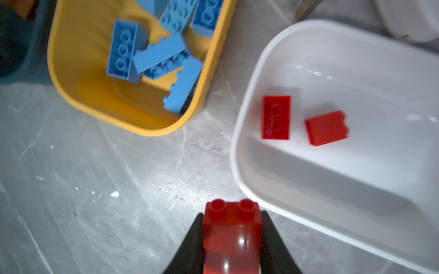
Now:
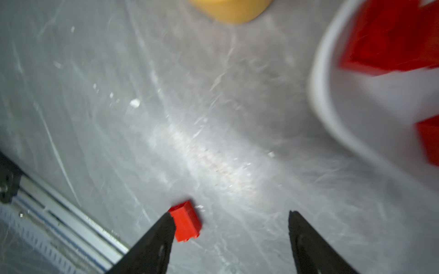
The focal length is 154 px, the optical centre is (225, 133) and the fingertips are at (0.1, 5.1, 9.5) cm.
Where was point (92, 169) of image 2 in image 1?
[82, 265]
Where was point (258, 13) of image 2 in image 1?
[197, 112]
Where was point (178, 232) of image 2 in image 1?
out of view
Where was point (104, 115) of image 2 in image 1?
[88, 211]
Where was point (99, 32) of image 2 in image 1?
[76, 144]
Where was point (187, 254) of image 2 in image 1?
out of view
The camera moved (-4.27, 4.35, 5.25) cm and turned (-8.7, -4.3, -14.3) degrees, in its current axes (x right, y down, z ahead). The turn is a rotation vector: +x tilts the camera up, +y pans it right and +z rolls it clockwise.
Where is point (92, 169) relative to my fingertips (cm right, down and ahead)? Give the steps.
Match in image 1: (82, 265)
Lens distortion: small, but non-square pixels can throw off triangulation
Depth ≈ 23.0 cm
Right of the camera ≈ -20.1 cm
Down from the camera ≈ 5.1 cm
From the fingertips = (right, down, depth) - fingertips = (-20.1, 5.1, 23.0) - (0.1, 5.1, 9.5) = (-20.2, 0.0, 13.5) cm
If I closed now, would that point be between the fingertips? no
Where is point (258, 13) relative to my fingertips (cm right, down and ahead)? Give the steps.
Match in image 1: (197, 112)
Lens distortion: small, but non-square pixels can throw off triangulation
Depth ≈ 14.6 cm
Right of the camera ≈ 3.1 cm
Down from the camera ≈ -10.7 cm
From the fingertips = (right, down, depth) - fingertips = (3.1, -10.7, 14.6) - (0.1, 5.1, 9.5) = (3.0, -15.8, 5.1) cm
If I closed now, would that point be between the fingertips? no
